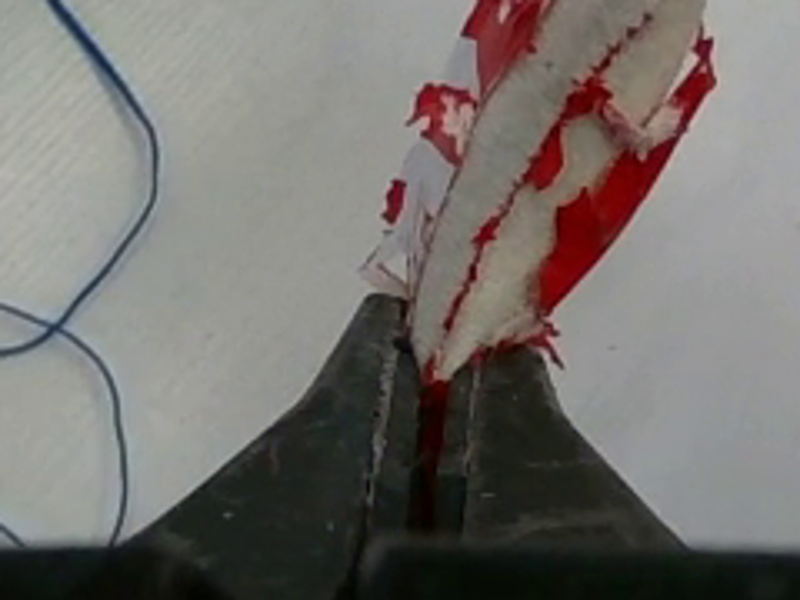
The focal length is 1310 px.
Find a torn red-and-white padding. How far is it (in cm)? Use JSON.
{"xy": [561, 108], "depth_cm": 11.3}
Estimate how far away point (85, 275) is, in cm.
31.4
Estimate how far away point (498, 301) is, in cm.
12.1
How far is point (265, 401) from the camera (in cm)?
32.5
